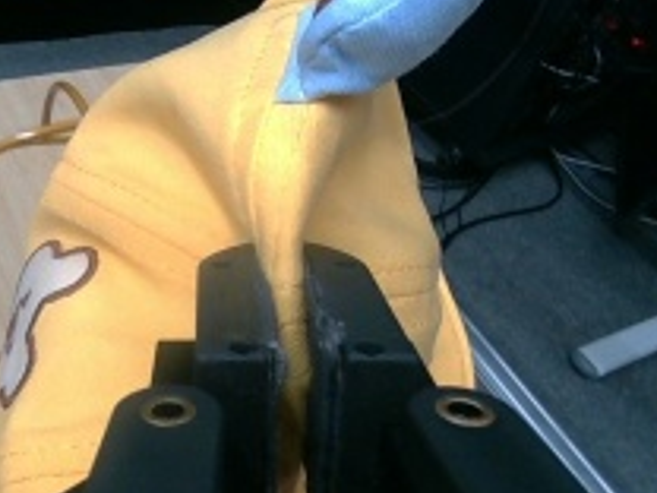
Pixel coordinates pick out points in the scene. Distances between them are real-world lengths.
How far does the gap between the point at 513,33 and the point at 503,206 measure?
50.8 centimetres

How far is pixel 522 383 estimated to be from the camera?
4.707ft

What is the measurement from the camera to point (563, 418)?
1.41 m

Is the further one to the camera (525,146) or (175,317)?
(525,146)

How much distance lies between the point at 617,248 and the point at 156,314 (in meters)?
1.88

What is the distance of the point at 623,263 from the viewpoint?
5.961ft

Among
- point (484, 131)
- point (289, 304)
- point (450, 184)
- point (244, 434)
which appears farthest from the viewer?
point (450, 184)

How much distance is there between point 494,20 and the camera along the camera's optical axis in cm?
146.2

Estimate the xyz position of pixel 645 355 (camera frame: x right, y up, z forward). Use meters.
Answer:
(0.657, -0.233, 1.577)

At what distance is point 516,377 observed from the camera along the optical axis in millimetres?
1433

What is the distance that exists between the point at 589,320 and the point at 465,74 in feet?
1.99

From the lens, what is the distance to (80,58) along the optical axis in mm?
1679

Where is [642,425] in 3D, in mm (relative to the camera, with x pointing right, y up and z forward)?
(607, -355, 1463)

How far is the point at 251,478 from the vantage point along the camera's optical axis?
0.261 feet

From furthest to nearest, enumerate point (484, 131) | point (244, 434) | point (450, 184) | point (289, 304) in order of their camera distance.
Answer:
point (450, 184) → point (484, 131) → point (289, 304) → point (244, 434)

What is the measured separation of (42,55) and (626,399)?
1.54 metres

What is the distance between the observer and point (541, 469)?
2.60 inches

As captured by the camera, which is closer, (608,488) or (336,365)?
(336,365)

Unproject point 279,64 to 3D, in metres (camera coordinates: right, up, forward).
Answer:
(-0.009, 0.031, 0.117)

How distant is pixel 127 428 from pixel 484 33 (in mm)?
1528

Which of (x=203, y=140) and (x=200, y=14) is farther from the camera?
(x=200, y=14)

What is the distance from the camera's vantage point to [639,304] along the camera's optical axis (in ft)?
5.66

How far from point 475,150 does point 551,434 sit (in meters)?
0.69
